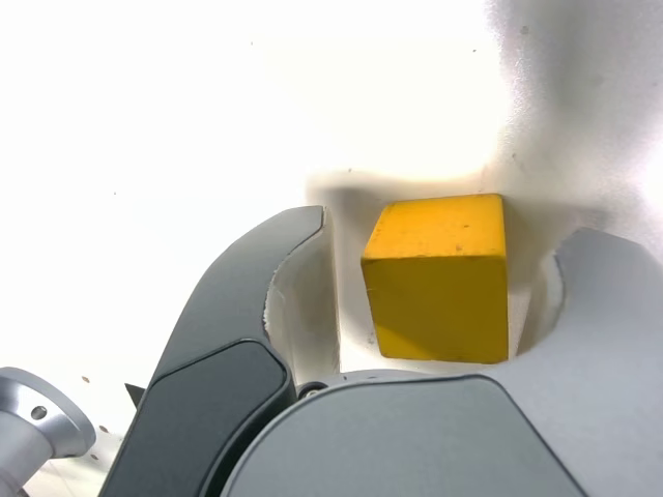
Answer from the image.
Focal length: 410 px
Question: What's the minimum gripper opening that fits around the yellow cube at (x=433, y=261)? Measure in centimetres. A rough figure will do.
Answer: 4cm.

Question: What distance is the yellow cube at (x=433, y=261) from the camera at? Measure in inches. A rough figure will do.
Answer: 4in.

